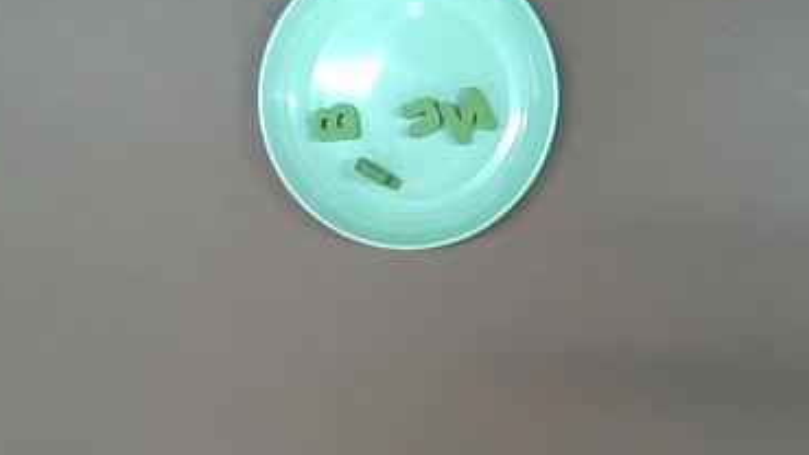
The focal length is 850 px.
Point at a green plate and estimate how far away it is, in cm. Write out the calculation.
Position in the image: (401, 25)
Edges: (261, 96), (556, 96)
Apparent size = 556 - 261 = 295 px
Physical size ~ 19.7 cm
Depth = focal length * physical size / apparent size = 850 * 19.7 / 295 = 56.8 cm
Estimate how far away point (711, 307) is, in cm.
60.2
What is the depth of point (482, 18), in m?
0.57
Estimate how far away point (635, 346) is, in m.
0.61
